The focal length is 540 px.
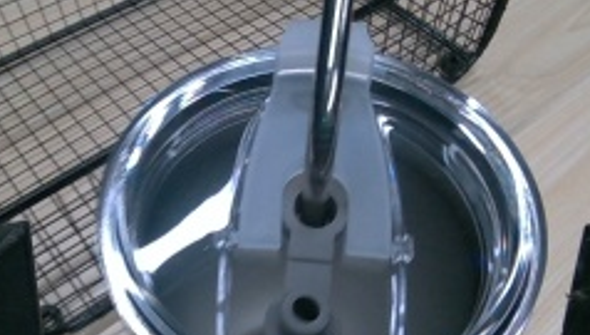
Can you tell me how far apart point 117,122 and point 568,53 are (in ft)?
1.02

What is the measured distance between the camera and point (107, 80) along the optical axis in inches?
14.03

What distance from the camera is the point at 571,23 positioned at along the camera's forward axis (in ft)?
1.36

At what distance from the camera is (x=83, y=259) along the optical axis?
0.887 ft

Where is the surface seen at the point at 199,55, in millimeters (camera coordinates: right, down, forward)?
(-66, -76, 374)

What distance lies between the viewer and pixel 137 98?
1.138 feet

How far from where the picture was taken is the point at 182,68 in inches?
14.41

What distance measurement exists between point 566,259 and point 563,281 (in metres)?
0.01

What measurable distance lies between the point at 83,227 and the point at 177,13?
0.628ft

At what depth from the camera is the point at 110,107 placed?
34.1 centimetres

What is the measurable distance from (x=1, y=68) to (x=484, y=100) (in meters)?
0.33

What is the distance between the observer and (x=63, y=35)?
1.250ft

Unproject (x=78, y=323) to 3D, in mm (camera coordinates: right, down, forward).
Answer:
(-105, 75, 247)

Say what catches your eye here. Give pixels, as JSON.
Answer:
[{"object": "metal straw", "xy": [335, 53]}]

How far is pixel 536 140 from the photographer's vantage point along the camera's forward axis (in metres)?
0.34
